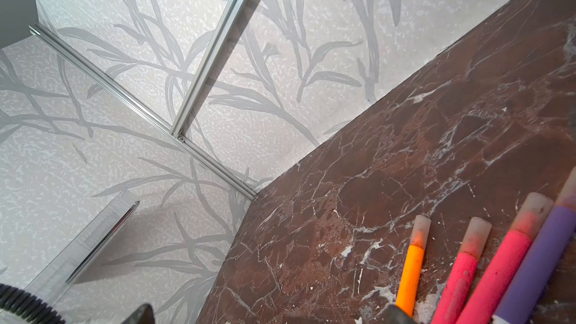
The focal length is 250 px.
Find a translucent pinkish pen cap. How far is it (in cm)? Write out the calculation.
Position in the image: (480, 226)
Opposite edges: (469, 254), (482, 219)
Apparent span = sqrt((482 - 469)**2 + (254 - 219)**2) = 37 px
True span ~ 3.4 cm
Depth = focal length * true span / apparent span = 250 * 3.4 / 37 = 23.0 cm
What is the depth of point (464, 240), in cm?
23.1
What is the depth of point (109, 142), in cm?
84.5
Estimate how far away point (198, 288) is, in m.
0.815
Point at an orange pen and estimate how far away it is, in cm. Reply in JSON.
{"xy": [421, 223], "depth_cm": 27.8}
